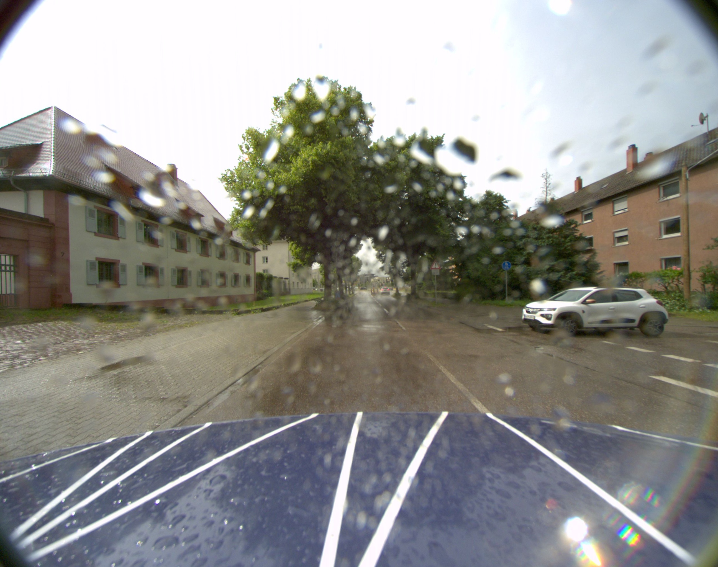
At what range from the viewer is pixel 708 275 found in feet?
40.2

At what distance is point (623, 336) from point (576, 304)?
181 centimetres

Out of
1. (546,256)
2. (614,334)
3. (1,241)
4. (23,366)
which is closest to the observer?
(23,366)

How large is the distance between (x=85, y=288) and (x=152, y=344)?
1178 cm

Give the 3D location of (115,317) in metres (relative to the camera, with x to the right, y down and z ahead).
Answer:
(-11.19, 1.44, 11.54)

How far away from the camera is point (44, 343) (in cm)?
653

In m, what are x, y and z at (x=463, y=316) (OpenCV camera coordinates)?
(5.50, 1.59, 13.41)

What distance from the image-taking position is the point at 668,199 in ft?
59.6

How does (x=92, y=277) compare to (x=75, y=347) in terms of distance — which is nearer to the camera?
(x=75, y=347)

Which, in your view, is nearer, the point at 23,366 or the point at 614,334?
the point at 23,366

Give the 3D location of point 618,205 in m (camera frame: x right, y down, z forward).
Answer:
(22.40, -7.04, 21.85)

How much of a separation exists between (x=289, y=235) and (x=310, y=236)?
1558 mm

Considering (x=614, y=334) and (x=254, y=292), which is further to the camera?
(x=254, y=292)

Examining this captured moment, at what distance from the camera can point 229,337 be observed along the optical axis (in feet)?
27.0

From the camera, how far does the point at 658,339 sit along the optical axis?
734 centimetres

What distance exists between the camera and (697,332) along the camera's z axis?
8.28m

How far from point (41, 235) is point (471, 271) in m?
26.0

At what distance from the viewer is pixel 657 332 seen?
7386mm

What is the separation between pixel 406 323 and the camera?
34.8 ft

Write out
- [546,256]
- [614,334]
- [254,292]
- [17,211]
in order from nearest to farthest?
[614,334] → [17,211] → [546,256] → [254,292]

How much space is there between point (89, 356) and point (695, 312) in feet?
74.9

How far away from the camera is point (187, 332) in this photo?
872 cm

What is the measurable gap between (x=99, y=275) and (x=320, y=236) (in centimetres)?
1333
